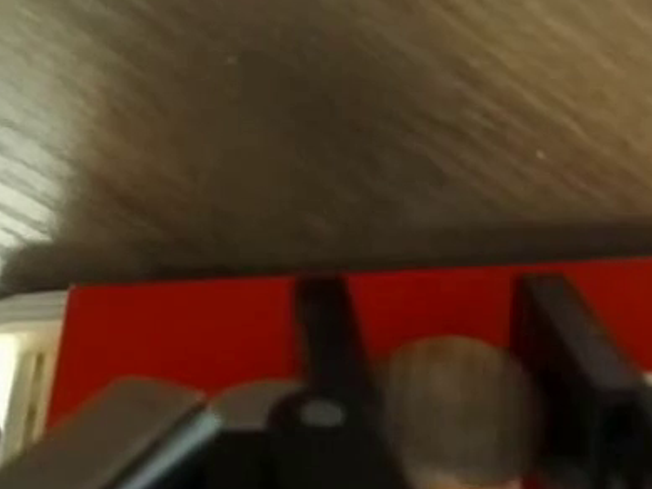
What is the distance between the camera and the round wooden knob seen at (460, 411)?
Around 6.7 in.
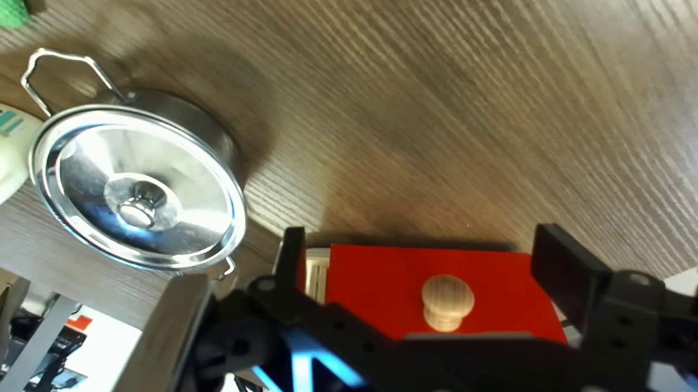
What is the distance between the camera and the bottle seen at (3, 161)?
Around 7.4 in.
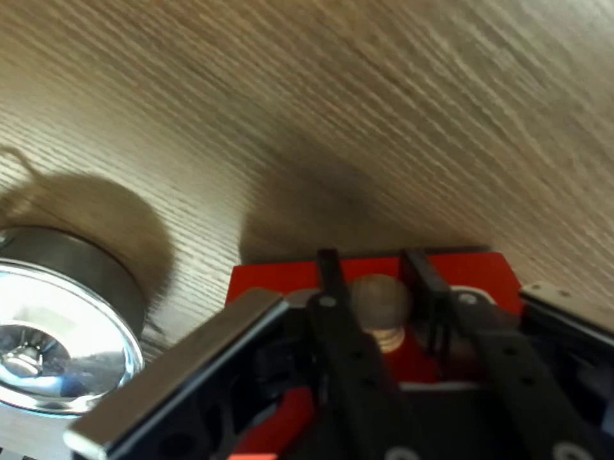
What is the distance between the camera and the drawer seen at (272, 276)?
Around 7.8 in.
